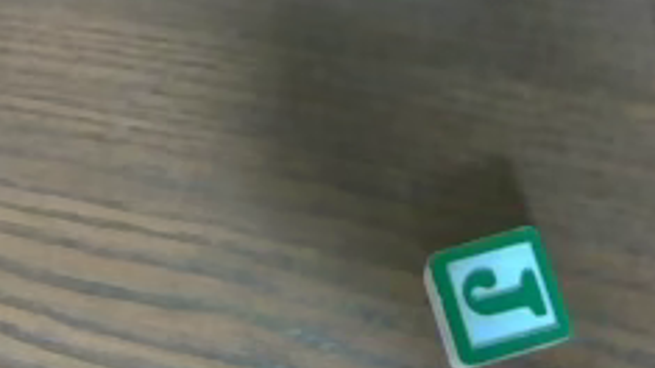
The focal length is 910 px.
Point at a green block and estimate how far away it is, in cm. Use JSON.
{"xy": [489, 277], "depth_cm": 23.4}
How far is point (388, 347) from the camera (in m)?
0.262
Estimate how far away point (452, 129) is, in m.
0.278
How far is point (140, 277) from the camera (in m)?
0.277
